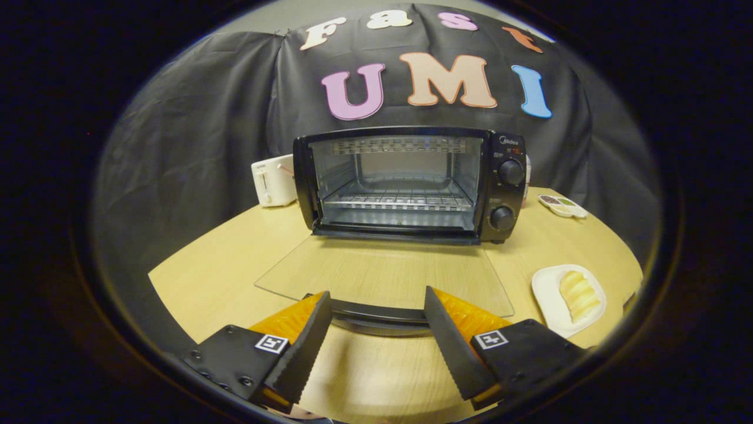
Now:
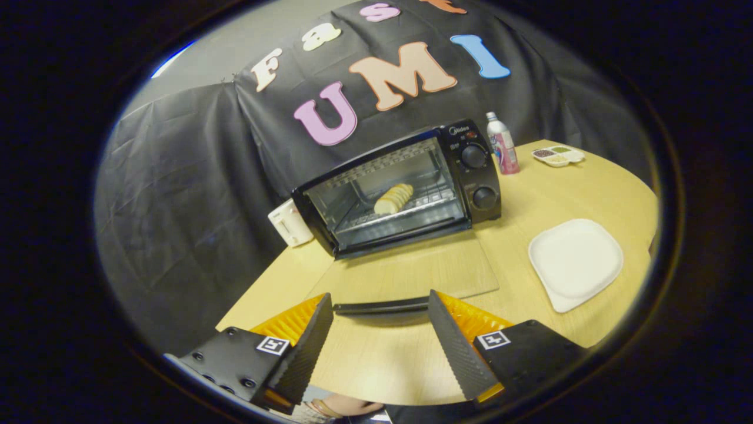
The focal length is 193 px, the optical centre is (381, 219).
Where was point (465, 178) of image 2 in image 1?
[493, 190]
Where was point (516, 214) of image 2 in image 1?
[518, 245]
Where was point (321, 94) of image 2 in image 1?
[359, 69]
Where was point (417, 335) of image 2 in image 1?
[402, 352]
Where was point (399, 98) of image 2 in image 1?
[434, 98]
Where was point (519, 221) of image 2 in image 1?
[521, 252]
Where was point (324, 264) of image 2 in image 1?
[296, 235]
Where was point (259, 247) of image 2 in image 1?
[227, 195]
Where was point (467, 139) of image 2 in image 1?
[512, 154]
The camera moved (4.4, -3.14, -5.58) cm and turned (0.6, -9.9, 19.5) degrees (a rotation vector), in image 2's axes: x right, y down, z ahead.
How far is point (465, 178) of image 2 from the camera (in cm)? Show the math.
In image 1: (493, 190)
Lens distortion: too large to triangulate
Estimated depth ≈ 26.0 cm
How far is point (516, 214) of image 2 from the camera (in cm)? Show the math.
In image 1: (518, 245)
Lens distortion: too large to triangulate
Estimated depth ≈ 29.7 cm
